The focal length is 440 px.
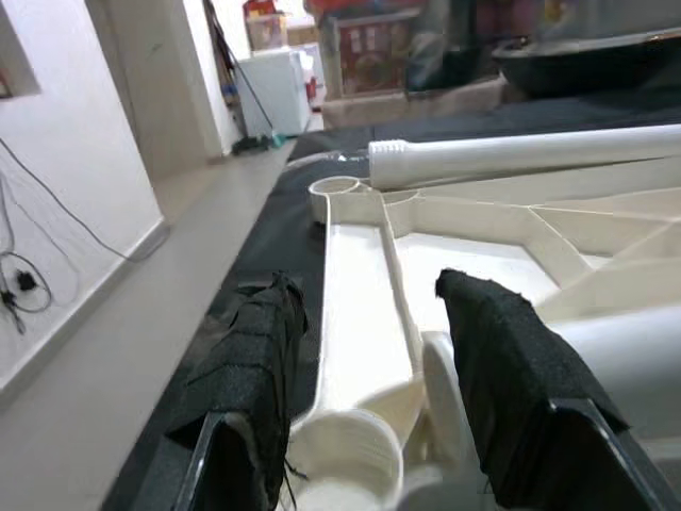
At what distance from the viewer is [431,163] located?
408 mm

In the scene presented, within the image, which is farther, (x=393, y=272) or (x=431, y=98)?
(x=431, y=98)

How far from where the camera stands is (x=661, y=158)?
39.3cm

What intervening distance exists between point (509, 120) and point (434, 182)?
423 millimetres

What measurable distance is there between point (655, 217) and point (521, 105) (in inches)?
23.76

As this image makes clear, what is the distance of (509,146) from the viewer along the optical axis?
406 mm

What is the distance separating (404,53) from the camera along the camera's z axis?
113.7 cm

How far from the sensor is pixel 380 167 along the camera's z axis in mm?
415

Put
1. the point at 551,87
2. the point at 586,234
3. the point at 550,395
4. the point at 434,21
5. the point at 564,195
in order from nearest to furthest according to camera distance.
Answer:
the point at 550,395 → the point at 586,234 → the point at 564,195 → the point at 551,87 → the point at 434,21

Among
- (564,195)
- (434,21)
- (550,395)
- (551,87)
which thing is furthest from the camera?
(434,21)

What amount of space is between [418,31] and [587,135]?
2.796ft

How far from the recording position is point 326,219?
16.99 inches

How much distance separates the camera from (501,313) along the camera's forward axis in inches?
3.08

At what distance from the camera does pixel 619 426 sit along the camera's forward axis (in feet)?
0.200

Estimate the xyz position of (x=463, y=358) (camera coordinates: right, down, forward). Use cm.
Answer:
(2.5, 2.2, 9.2)

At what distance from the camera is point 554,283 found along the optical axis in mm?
296

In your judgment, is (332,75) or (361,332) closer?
(361,332)

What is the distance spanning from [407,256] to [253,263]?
0.443 feet

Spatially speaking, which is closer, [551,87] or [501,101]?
[551,87]

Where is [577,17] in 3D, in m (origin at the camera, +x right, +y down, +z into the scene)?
(0.445, -0.460, 0.823)

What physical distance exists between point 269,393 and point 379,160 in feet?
1.201

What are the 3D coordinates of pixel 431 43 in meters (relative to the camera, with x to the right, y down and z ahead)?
(0.225, -0.558, 1.121)

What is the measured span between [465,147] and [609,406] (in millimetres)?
378
